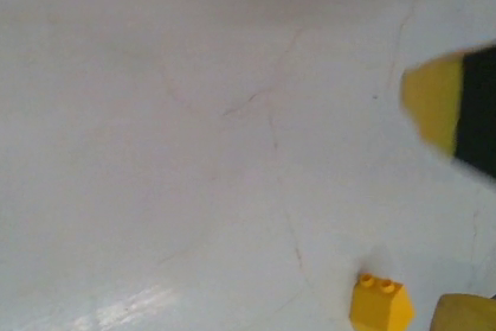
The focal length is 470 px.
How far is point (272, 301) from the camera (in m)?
0.292
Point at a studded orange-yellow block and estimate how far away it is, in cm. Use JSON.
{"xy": [382, 312], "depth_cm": 31.4}
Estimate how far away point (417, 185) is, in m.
0.382
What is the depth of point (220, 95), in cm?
26.8
